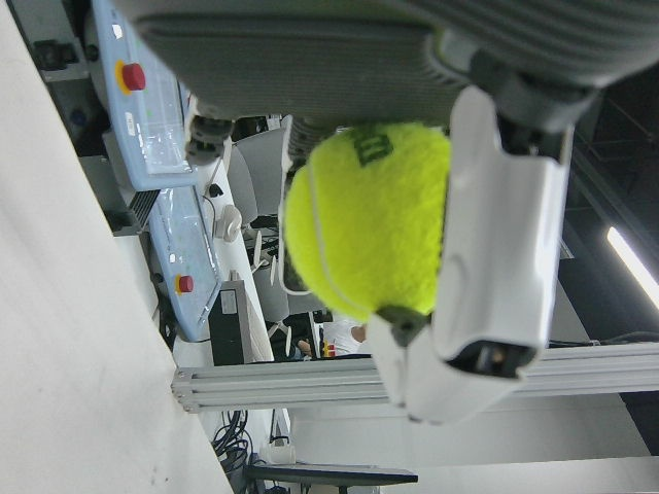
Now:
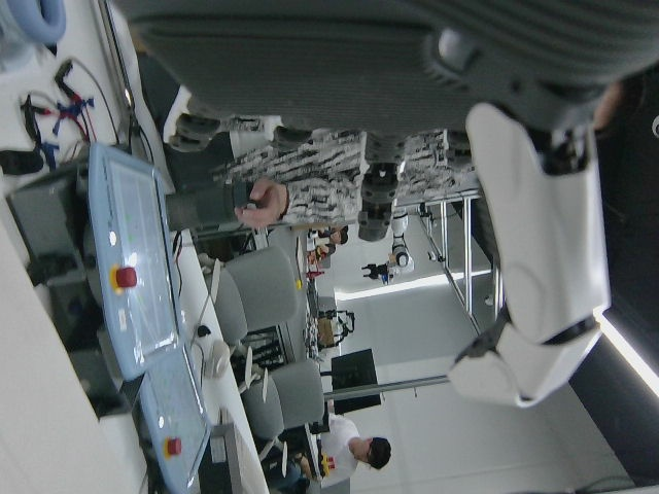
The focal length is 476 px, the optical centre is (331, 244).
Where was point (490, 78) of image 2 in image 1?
on the gripper
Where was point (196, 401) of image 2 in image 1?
[207, 253]
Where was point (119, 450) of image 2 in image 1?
[130, 276]
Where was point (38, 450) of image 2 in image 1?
[43, 230]
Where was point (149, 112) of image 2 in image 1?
out of view
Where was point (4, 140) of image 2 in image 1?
out of view
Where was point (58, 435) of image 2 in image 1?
[64, 224]
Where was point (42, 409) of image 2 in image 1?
[46, 190]
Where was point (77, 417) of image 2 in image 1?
[85, 215]
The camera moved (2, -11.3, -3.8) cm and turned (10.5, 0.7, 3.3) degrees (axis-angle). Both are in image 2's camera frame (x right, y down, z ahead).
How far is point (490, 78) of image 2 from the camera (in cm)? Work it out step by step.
Same point in image 1: it moves with the camera, so can't triangulate
Depth: about 7.7 cm
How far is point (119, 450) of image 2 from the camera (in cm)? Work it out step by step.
Same point in image 1: (130, 276)
Lens distortion: small
With the camera's turn undone = (130, 276) rotated by (-10.5, -0.7, -3.3) degrees = (121, 378)
Disparity in y = 378 - 450 = -72 px
Pixels from centre = 378 - 244 = 134 px
Depth = (focal length * move down - pixels from centre * move ahead) / disparity = (476 * (-11.3) - 134 * (-3.8)) / (-72) = (-5378.8 - (-509.2)) / (-72) = -4869.6 / (-72) = 67.6 cm
